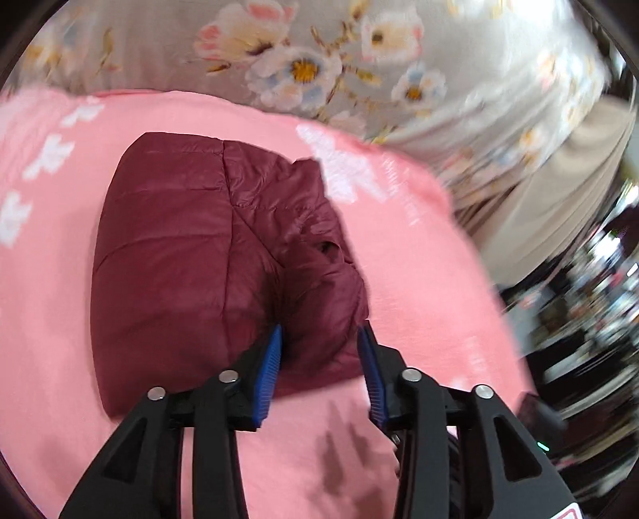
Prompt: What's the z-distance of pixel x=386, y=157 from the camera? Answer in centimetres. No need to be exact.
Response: That's 69 centimetres.

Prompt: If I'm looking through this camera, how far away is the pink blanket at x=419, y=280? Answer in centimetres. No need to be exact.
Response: Close to 44 centimetres.

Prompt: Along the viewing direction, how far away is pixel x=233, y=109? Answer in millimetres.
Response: Roughly 446 millimetres from the viewpoint.

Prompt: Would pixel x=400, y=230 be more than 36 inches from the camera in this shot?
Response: no

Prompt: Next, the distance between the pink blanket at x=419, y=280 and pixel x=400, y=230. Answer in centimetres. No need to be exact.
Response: They're about 13 centimetres apart.

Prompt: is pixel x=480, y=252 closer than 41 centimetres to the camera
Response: no

